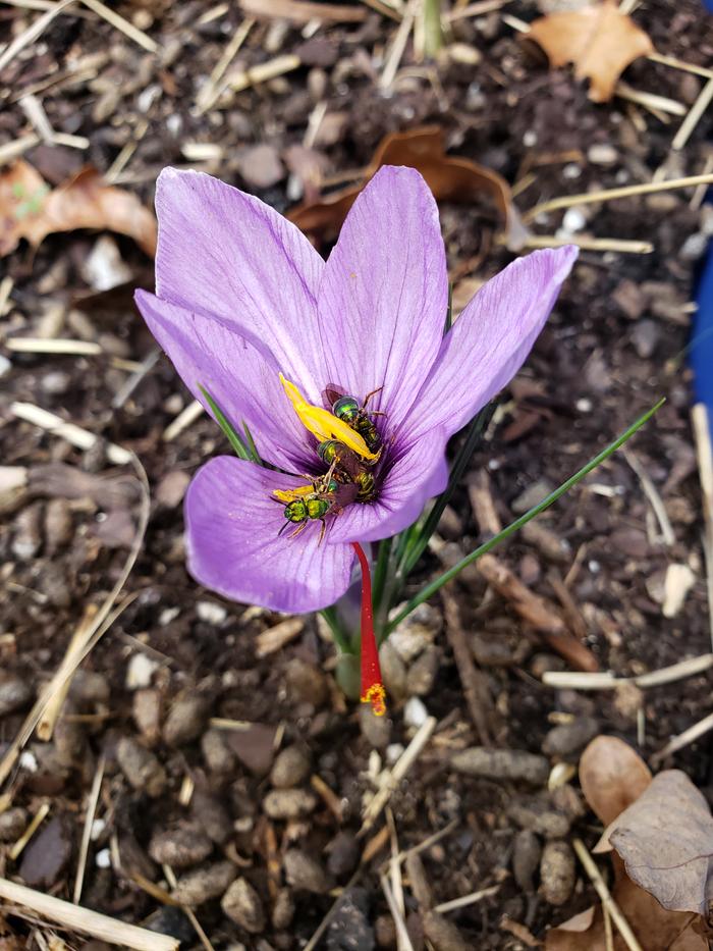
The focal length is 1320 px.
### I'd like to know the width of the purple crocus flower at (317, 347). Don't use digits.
Seven centimetres.

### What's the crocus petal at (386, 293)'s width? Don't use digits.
Two centimetres.

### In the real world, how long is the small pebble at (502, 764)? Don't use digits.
Two centimetres.

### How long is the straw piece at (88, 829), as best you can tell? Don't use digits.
Three centimetres.

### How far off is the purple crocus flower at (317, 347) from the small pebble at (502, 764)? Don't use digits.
Nine centimetres.

